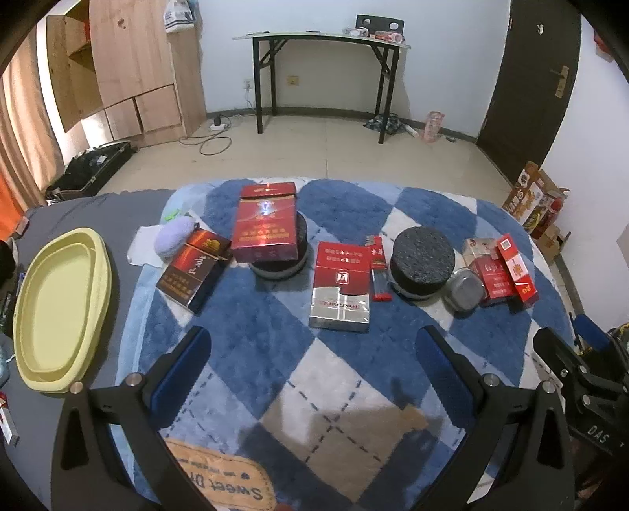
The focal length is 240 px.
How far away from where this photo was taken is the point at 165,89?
3.545 ft

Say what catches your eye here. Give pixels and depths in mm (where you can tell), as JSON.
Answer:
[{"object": "red carton", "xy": [265, 228], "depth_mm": 207}, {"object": "pale yellow oval tray", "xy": [59, 307]}, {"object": "blue-and-white checked rug", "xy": [251, 337], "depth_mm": 226}, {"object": "small red lighter", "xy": [379, 267], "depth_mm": 258}, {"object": "red-and-silver carton", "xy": [342, 283], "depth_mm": 229}, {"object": "dark brown carton", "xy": [193, 271], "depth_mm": 240}]

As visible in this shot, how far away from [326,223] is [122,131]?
76.74 inches

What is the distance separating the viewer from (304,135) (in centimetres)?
145.7

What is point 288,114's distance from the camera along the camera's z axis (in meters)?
1.684

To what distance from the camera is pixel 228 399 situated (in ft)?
0.627

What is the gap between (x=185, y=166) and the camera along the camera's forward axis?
3.982ft

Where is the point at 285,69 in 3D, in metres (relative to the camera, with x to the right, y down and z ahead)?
(-0.186, -1.445, 1.398)

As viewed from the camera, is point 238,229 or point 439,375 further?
point 238,229

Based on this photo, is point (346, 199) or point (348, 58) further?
point (348, 58)

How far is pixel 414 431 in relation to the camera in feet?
0.564

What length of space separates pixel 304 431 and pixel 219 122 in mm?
1885

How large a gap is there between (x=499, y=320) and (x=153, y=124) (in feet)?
6.598

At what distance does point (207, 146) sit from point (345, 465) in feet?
5.483

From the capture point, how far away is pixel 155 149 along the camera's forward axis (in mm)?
1359

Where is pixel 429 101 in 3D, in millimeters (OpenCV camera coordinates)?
(986, -1316, 1495)

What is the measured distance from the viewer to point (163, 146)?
138.1 centimetres

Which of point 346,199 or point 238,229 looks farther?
point 346,199
